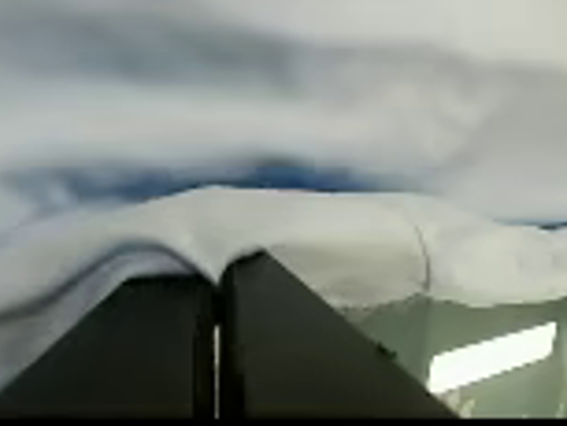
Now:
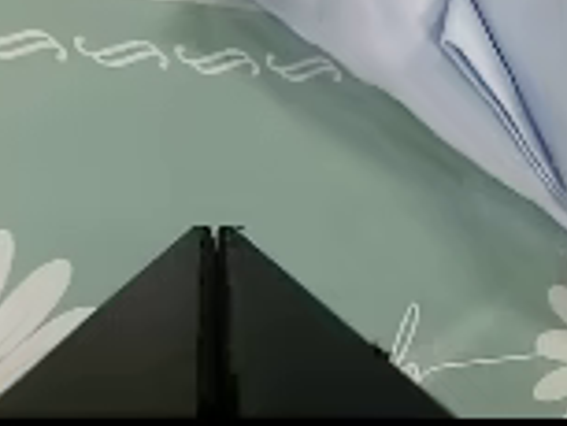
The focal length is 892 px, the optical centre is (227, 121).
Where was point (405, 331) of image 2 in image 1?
out of view
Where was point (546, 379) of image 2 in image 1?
out of view
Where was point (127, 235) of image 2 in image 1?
out of view
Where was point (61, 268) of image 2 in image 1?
out of view
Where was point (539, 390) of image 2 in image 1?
out of view
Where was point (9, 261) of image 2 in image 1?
out of view
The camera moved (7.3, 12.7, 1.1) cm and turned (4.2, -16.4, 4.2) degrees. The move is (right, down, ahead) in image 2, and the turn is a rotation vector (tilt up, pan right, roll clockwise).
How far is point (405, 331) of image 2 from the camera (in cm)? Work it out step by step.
Same point in image 1: out of view, so can't triangulate
Estimated depth ≈ 34.6 cm
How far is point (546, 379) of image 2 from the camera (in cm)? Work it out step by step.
Same point in image 1: out of view, so can't triangulate
Estimated depth ≈ 38.4 cm
